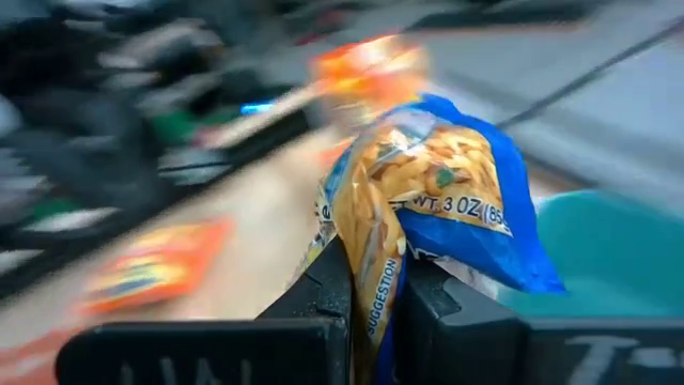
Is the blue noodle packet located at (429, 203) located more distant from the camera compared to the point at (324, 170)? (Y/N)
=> N
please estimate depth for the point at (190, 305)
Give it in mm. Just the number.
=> 361
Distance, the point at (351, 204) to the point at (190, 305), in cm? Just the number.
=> 34.3
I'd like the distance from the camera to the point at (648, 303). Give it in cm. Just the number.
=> 22.7
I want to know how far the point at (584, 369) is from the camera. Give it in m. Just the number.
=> 0.036
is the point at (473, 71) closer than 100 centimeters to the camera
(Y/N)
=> N
